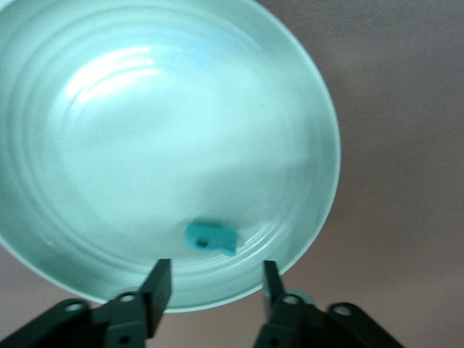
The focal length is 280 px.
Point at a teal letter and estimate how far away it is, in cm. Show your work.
Position in the image: (211, 238)
Edges: (185, 234), (236, 241)
Size in the image = √((236 - 185)² + (241 - 234)²) = 51 px
Real size ≈ 3.4 cm
Depth = focal length · real size / size in the image = 280 · 3.4 / 51 = 18.7 cm
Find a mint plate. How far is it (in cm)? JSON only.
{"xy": [305, 94], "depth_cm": 14.1}
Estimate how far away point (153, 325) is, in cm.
12.7
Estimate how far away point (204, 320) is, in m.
0.244
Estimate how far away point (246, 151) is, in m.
0.169
